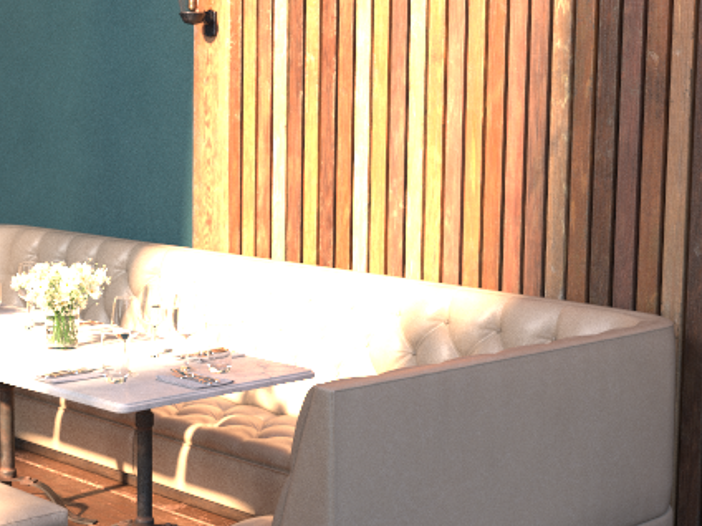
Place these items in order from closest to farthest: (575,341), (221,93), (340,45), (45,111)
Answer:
(575,341) < (340,45) < (221,93) < (45,111)

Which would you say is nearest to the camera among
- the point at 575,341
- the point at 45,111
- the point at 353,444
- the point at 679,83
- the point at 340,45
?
the point at 353,444

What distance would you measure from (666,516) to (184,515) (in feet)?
5.83

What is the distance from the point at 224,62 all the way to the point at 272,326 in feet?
4.11

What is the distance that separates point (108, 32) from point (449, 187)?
2321mm

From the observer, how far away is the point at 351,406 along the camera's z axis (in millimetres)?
3575

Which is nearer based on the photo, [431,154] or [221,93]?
[431,154]

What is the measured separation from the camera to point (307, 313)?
18.9 ft

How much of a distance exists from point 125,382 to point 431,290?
4.49 ft

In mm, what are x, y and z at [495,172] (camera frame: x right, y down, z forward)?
(527, -329, 5343)

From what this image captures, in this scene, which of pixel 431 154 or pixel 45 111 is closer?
pixel 431 154

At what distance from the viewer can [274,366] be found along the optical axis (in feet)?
15.6

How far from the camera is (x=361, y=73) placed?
5780 millimetres

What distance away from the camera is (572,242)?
5.13 m

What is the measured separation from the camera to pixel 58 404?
607cm

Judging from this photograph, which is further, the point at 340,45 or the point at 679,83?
the point at 340,45

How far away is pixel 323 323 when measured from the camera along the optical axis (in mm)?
5697

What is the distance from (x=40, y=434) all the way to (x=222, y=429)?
1113 mm

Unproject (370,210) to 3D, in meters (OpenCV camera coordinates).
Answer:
(0.08, -0.21, 5.83)

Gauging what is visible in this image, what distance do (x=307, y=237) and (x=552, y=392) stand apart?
83.5 inches

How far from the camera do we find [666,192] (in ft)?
15.9

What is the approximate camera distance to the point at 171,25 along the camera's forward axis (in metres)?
6.69

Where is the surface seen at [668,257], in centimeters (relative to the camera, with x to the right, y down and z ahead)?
(105, -2, 486)
